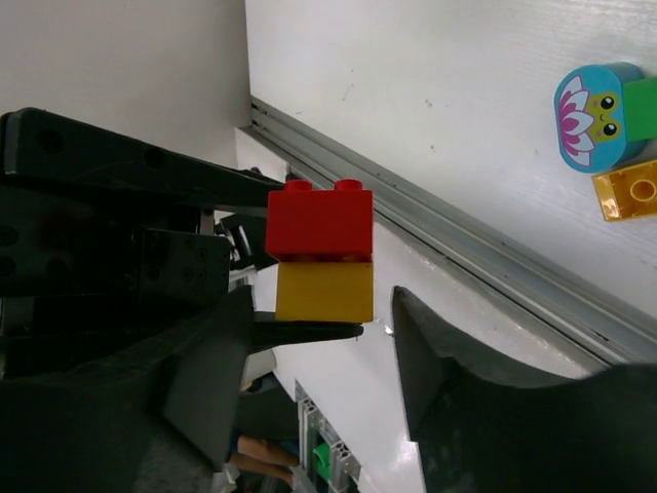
**To push the red brick at (319, 220) away from the metal rail at (482, 258), which side of the red brick at (319, 220) does my hand go on, right or left, from the camera's view?**
right

**Which of the metal rail at (482, 258) or the red brick at (319, 220) would come nearer the other if slid rightward in the camera's view?**
the red brick

